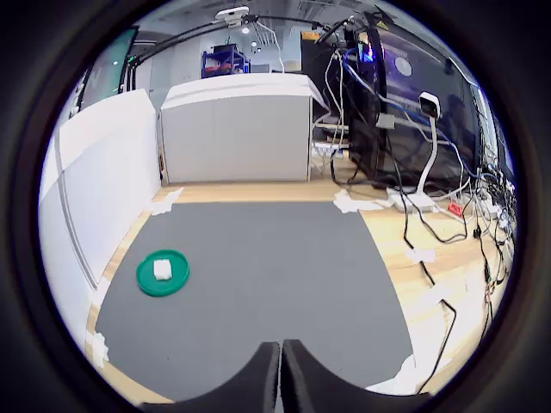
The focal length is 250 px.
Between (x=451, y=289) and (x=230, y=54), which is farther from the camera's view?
(x=230, y=54)

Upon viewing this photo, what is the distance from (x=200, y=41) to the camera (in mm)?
2590

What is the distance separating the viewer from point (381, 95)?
38.8 centimetres

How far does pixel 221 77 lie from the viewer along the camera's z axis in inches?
17.91

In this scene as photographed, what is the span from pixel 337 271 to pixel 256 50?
15.306 ft

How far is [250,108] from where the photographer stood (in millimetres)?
440

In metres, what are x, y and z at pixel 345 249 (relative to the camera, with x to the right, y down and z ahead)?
(0.093, 0.049, 0.325)

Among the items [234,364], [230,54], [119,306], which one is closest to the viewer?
[234,364]

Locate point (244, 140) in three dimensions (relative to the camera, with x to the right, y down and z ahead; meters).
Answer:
(-0.067, -0.148, 0.478)

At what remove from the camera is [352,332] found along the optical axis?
20.6 cm

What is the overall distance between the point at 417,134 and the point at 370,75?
6.71 inches

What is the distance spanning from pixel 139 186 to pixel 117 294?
9.85 inches

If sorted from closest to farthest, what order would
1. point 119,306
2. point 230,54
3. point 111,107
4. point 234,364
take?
point 234,364, point 119,306, point 111,107, point 230,54

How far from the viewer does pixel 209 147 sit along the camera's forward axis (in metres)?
0.487

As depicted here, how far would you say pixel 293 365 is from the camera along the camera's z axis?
5.4 centimetres

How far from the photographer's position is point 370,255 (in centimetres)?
30.9

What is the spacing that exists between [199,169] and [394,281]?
0.450 m

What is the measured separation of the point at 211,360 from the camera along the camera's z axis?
0.179 m

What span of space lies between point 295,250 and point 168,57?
400.6 cm

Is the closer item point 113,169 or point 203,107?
point 113,169

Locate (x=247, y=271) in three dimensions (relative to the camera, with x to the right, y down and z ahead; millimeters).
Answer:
(-37, 71, 293)

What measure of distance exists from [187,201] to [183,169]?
106mm

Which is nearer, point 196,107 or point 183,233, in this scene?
point 183,233
